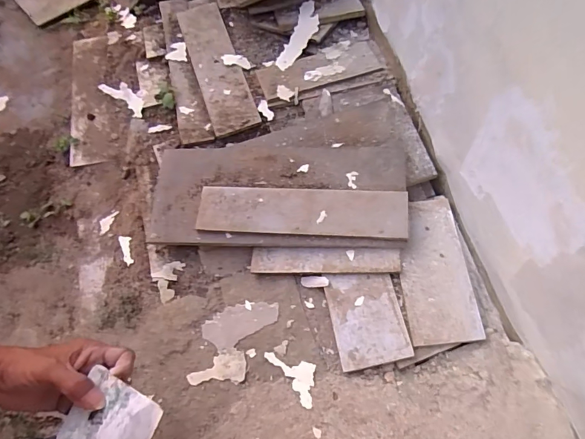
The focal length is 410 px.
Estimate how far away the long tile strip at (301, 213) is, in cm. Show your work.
Endpoints: (198, 209), (409, 217)
Actual size ≈ 28.2 cm
Size in the image = sqrt((409 - 198)^2 + (217 - 209)^2) = 211 px
Distance = focal length * actual size / size in the image = 410 * 28.2 / 211 = 54.8 cm
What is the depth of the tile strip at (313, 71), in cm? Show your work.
Endpoints: (260, 87), (380, 53)
Actual size ≈ 20.6 cm
Size in the image = sqrt((380 - 260)^2 + (87 - 53)^2) = 125 px
Distance = focal length * actual size / size in the image = 410 * 20.6 / 125 = 67.6 cm
